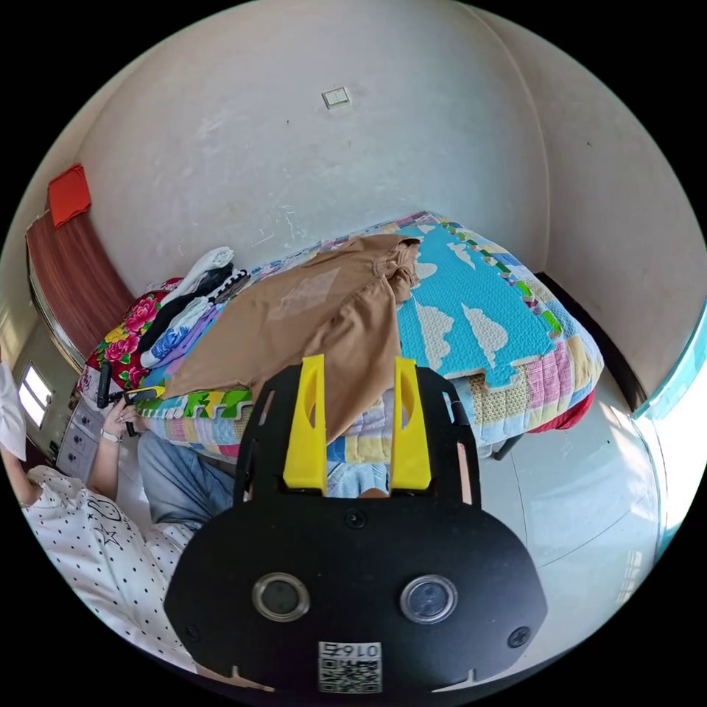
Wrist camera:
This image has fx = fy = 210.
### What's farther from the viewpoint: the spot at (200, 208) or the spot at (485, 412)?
spot at (200, 208)

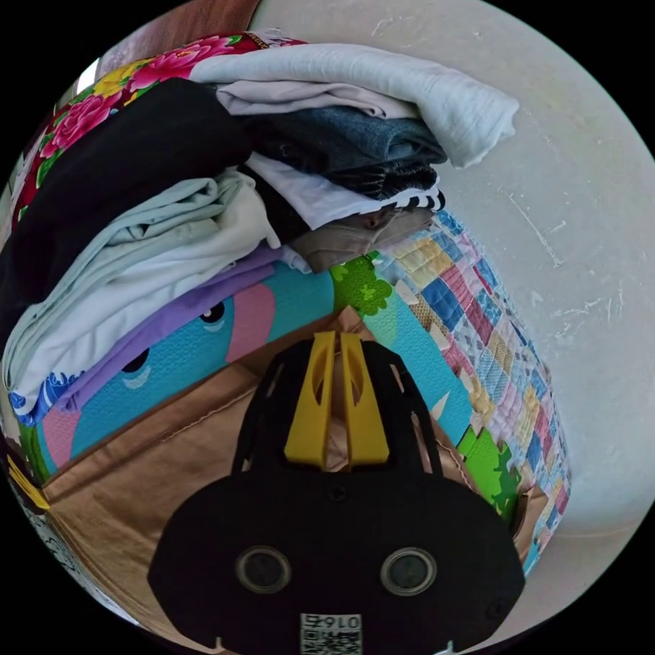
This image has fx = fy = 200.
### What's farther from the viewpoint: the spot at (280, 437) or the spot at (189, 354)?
spot at (189, 354)

